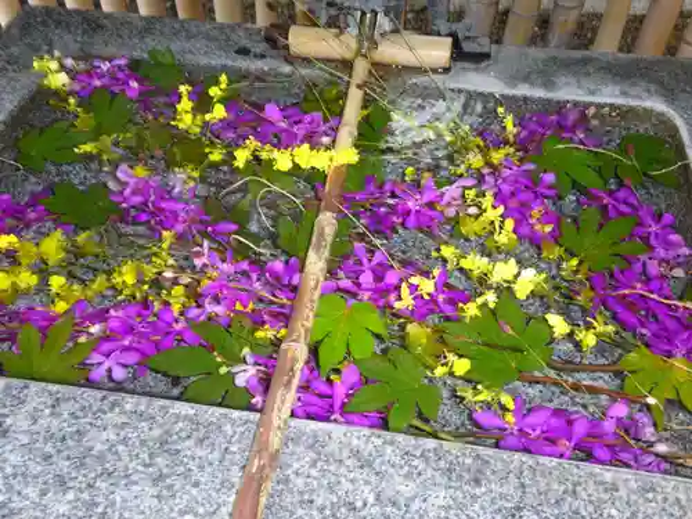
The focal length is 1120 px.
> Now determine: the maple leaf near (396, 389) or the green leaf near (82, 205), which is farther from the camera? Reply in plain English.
In this photo, of the maple leaf near (396, 389) and the green leaf near (82, 205), the more distant one is the green leaf.
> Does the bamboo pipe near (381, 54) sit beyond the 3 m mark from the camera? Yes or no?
no
